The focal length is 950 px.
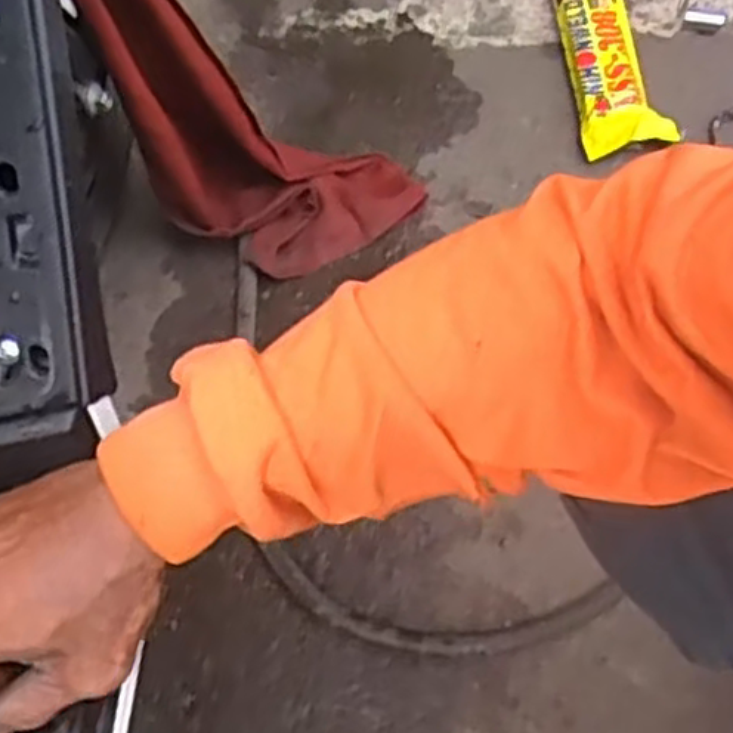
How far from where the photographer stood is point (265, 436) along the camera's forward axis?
37.4 centimetres

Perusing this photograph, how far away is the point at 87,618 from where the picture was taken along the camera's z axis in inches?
15.16

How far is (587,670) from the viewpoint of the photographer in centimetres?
70.0

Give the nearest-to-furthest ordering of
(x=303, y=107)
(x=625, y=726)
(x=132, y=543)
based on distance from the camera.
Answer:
(x=132, y=543), (x=625, y=726), (x=303, y=107)

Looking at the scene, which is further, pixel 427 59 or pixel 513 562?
pixel 427 59

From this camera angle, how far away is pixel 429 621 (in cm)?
73.6

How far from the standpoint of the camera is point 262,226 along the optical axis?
3.014 ft

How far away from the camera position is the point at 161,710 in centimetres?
73.5

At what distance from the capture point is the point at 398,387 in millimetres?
384

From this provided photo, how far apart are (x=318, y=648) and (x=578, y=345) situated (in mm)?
439

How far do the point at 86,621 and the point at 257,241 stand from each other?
552mm

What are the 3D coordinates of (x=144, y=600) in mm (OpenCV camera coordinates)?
(-85, 91, 394)

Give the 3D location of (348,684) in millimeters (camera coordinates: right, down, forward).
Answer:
(-11, 231, 720)

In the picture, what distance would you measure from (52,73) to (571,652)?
54.0cm

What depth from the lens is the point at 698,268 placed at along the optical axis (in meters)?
0.334

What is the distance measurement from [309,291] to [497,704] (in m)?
0.397

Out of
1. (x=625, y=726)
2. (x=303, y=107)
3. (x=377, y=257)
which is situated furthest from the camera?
(x=303, y=107)

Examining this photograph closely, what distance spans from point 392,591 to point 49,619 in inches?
16.44

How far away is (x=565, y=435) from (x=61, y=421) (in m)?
0.208

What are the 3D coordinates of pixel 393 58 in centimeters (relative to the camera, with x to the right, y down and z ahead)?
(3.1, -34.3, 103.8)

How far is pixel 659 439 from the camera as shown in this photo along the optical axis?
0.380 m

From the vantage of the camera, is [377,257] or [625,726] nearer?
[625,726]

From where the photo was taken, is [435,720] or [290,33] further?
[290,33]
